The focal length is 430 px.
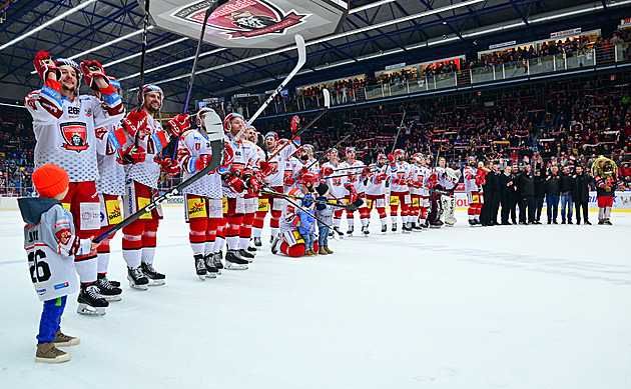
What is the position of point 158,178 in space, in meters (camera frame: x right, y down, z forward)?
(-1.26, -0.13, 3.49)

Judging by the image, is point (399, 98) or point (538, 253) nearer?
point (538, 253)

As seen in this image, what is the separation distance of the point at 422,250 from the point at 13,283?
4.30 meters

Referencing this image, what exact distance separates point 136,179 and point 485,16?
2019 cm

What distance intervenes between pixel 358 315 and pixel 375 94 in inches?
814

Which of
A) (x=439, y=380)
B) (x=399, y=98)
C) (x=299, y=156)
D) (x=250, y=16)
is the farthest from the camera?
(x=399, y=98)

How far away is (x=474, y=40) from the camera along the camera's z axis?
20797 mm

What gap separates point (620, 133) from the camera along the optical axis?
53.9 ft

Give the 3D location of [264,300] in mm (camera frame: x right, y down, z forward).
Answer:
(-335, 704, 2875)

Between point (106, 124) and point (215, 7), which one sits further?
point (215, 7)

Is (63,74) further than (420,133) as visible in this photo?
No

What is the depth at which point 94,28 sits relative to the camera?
1858 centimetres

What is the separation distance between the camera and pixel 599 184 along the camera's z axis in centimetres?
979

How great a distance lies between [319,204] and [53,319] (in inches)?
158

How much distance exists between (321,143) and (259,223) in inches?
807

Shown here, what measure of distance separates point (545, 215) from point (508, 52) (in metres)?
10.7

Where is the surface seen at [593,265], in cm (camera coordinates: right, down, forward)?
(264, 68, 412)

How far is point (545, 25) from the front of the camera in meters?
19.1

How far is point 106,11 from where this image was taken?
17969mm

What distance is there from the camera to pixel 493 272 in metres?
3.81

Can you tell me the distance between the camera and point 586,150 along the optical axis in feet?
52.2

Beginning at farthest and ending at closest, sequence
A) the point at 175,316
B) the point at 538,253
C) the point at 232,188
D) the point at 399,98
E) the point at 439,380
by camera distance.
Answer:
the point at 399,98
the point at 538,253
the point at 232,188
the point at 175,316
the point at 439,380

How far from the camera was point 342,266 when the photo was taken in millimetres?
4312
